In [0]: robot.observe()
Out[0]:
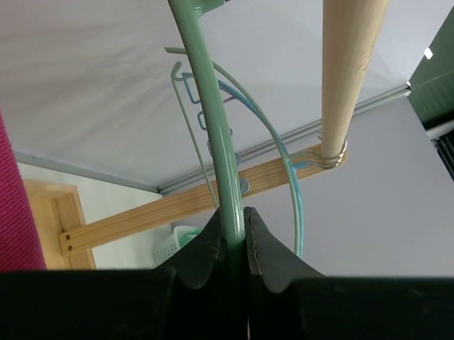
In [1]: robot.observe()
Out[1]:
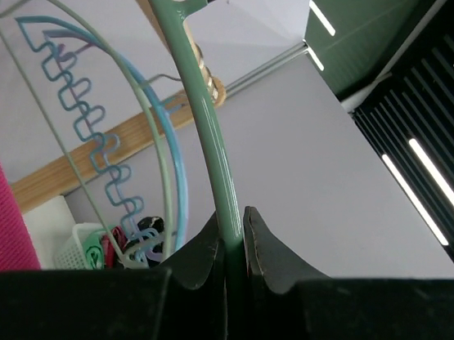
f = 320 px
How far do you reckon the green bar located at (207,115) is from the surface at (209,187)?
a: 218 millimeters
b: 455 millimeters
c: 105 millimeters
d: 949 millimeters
d
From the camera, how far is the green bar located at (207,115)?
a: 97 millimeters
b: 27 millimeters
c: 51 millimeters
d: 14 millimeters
a
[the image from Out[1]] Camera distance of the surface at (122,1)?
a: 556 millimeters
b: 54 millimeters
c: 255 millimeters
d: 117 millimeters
a
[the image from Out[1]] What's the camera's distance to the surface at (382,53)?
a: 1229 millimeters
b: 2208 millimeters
b
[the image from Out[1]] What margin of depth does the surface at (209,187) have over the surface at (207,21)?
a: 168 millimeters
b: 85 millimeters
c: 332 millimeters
c
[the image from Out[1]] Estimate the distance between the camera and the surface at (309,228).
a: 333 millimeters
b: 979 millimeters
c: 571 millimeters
b
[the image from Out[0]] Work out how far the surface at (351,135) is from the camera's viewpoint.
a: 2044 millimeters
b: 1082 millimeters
b
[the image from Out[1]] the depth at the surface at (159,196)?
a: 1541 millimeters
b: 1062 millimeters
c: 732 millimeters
b
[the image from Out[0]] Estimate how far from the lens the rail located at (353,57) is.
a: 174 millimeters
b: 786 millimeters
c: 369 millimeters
a
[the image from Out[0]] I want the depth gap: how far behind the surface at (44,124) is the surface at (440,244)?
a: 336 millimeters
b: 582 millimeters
a
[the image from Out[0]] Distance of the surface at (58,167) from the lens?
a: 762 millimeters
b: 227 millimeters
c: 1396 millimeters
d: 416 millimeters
a
